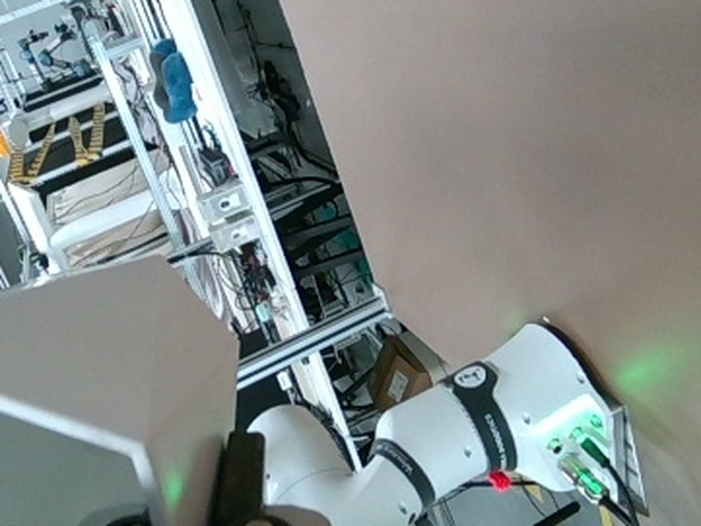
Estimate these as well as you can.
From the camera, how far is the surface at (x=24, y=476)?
approx. 17.7 cm
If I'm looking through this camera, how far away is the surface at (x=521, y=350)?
approx. 100.1 cm
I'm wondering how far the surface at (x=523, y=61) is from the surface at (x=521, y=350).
approx. 38.9 cm
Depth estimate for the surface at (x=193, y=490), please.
approx. 12.8 cm
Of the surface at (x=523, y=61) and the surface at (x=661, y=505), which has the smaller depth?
the surface at (x=523, y=61)
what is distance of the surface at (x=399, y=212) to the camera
approx. 135.3 cm
